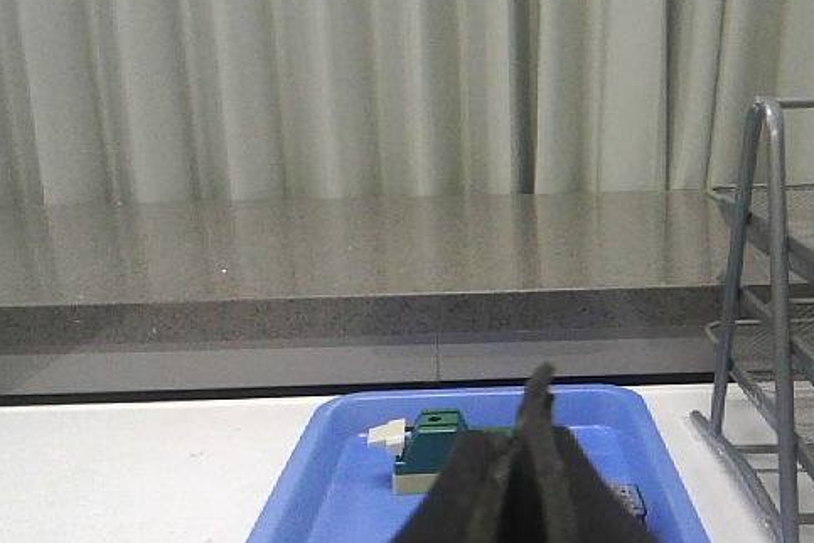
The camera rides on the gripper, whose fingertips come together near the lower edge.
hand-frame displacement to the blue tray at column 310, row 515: left 4.8 inches, down 9.6 inches, forward 13.8 inches
